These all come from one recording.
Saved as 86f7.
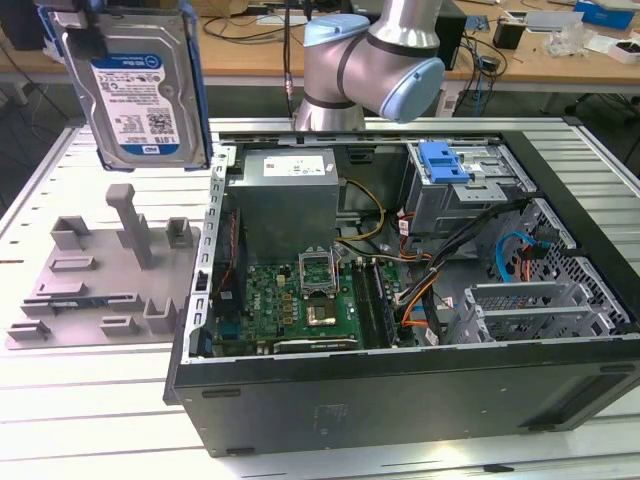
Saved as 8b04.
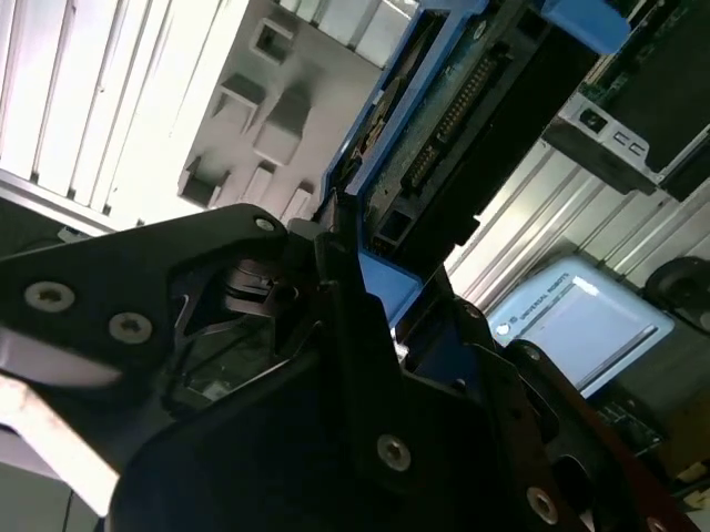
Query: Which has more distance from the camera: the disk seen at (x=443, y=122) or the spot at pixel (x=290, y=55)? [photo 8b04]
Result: spot at pixel (x=290, y=55)
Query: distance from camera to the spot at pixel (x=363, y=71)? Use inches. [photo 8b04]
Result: 16.6
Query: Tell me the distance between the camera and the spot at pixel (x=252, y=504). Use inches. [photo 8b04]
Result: 2.3
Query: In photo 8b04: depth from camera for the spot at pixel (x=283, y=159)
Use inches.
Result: 12.8
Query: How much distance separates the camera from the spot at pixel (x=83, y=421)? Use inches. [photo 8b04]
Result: 2.5
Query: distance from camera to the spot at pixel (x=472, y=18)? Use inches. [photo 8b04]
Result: 5.0
